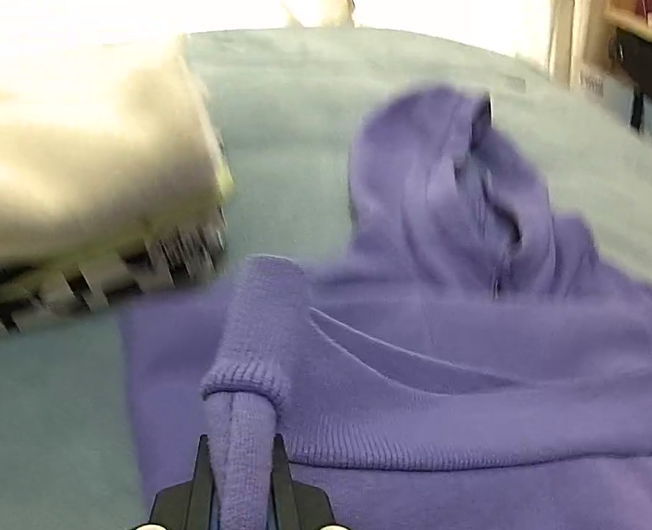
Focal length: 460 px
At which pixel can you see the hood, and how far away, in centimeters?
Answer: x=450, y=180, 36.1 centimetres
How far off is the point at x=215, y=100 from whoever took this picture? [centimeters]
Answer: 54.5 centimetres
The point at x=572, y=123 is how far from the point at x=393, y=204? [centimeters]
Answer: 56.7 centimetres
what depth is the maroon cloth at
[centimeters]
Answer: No maroon cloth in view
